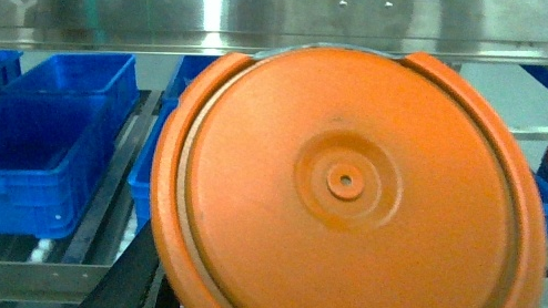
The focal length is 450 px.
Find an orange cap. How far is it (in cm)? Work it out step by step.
Position in the image: (346, 201)
Edge pixels: (152, 204), (540, 204)
Apparent size = 540 - 152 = 388 px
Real size ≈ 5.9 cm
Distance from the camera = focal length * real size / apparent size = 450 * 5.9 / 388 = 6.8 cm
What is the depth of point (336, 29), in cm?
56.6
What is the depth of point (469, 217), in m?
0.066
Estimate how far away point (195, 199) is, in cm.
6.6
